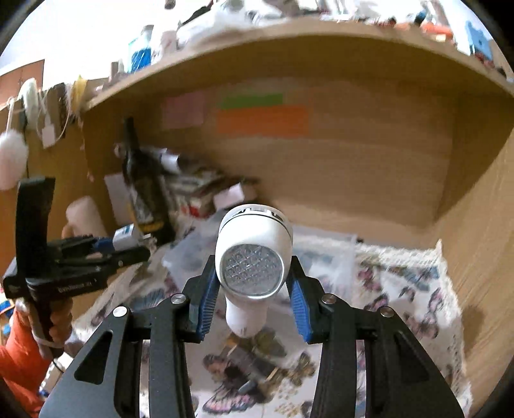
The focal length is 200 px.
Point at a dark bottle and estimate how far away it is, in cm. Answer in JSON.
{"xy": [148, 208], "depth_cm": 37.1}
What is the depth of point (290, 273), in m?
0.104
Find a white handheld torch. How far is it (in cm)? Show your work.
Position in the image: (254, 247)
Edge pixels: (215, 264), (286, 277)
Size in pixels = √((286 - 215)² + (277 - 264)²) = 72 px
True size ≈ 3.7 cm
Depth = focal length · true size / size in pixels = 200 · 3.7 / 72 = 10.3 cm
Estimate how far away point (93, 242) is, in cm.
18.5
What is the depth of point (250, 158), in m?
0.434
